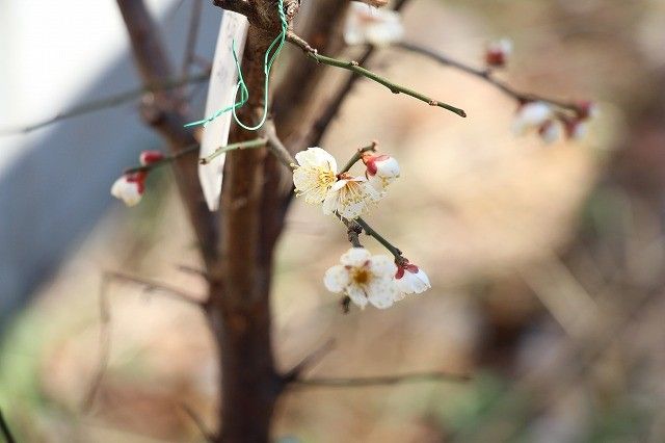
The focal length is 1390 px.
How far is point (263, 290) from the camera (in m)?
0.629
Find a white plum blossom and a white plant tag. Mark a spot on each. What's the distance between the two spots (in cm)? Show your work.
White plum blossom: pixel (364, 279), depth ≈ 47.7 cm
White plant tag: pixel (221, 100), depth ≈ 50.0 cm
Offset in the image plane ≈ 8.1 cm
Depth offset = 50.0 - 47.7 = 2.3 cm
Straight-line distance = √(offset in the image plane² + depth offset²) = √(8.1² + 2.3²) = 8.4 cm
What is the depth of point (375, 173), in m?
0.463
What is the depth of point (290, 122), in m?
0.620
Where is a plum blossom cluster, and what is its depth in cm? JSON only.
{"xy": [349, 207], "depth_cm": 45.1}
